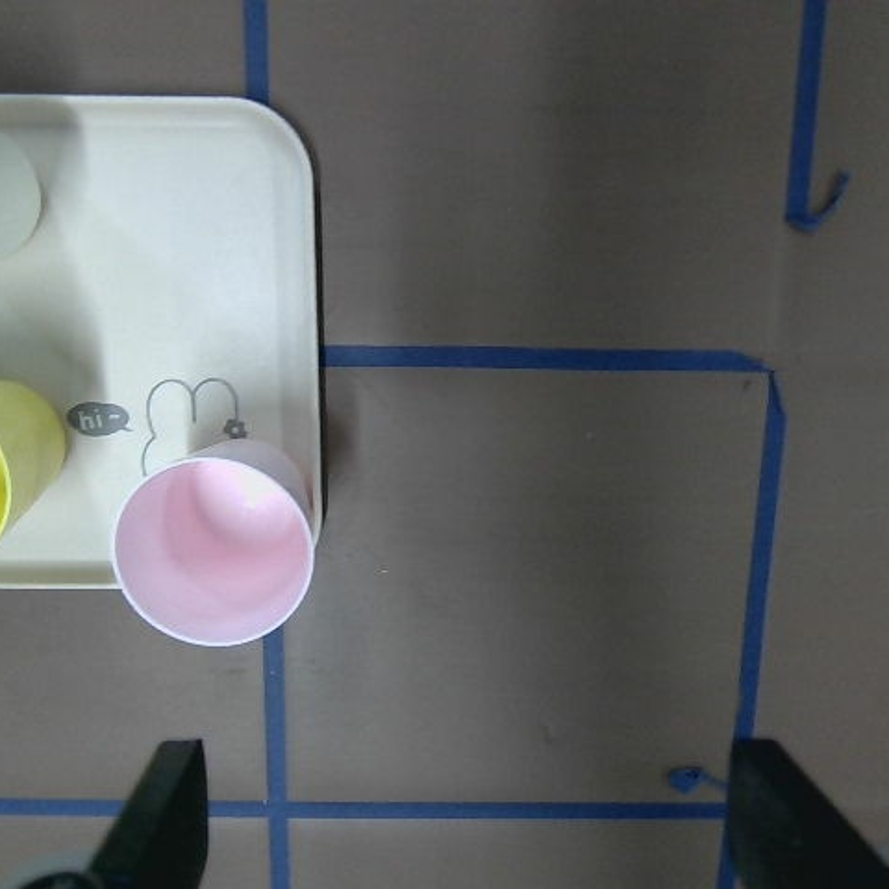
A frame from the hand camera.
I'm trying to figure out where the pale pink plastic cup is compared to the tips of the gripper fingers. Can you give me x, y, z in mm? The axes follow the camera: x right, y up, z backward. (-104, 8, -239)
